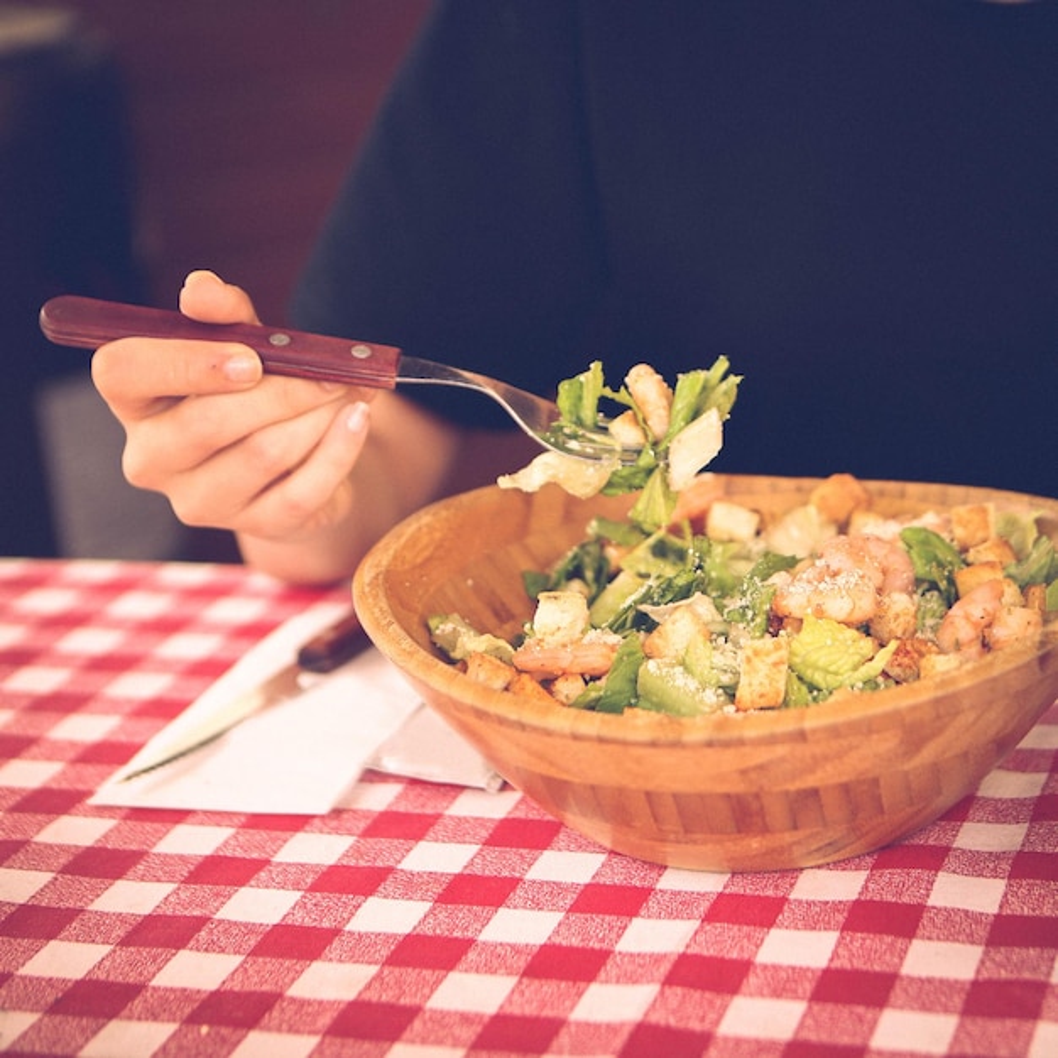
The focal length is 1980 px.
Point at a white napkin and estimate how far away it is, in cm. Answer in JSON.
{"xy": [299, 739], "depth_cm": 69.6}
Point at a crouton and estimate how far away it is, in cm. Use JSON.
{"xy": [763, 673], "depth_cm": 59.2}
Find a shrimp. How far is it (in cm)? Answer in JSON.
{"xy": [847, 580], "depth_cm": 62.3}
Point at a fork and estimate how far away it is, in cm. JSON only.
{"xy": [325, 365], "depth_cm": 67.5}
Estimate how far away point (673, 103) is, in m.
0.874
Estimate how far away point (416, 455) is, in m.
0.921
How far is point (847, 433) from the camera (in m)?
0.895
